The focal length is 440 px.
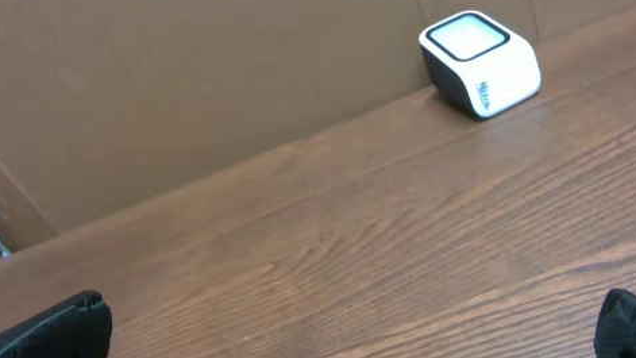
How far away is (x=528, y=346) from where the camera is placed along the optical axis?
0.252 meters

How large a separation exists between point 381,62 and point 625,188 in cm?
35.9

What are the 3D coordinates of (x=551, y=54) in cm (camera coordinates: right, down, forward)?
(30.4, -16.1, 54.5)

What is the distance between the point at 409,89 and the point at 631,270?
16.00 inches

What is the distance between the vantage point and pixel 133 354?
39.0 centimetres

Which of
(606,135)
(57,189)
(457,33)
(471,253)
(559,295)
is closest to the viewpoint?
(559,295)

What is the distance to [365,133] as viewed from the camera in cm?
56.4

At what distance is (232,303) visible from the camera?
0.392 meters

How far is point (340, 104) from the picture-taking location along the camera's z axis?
24.82 inches

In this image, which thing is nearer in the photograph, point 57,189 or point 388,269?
point 388,269

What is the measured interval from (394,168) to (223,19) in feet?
0.988

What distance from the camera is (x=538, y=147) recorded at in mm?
400

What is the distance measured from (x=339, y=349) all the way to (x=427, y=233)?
12.1 cm

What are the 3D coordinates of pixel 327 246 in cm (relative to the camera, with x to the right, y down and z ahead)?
(0.9, 6.1, 40.5)

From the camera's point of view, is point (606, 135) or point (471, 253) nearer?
point (471, 253)

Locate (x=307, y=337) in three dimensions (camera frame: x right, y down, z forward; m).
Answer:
(-0.007, 0.115, 0.327)

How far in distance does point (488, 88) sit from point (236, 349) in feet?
1.161

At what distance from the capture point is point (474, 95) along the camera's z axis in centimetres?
46.1

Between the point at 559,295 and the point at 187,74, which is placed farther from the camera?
the point at 187,74

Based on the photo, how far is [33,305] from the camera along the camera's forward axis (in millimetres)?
532

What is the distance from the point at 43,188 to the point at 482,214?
0.661m

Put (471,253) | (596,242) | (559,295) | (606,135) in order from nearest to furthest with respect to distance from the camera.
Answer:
(559,295) → (596,242) → (471,253) → (606,135)

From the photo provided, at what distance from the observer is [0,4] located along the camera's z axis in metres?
0.563
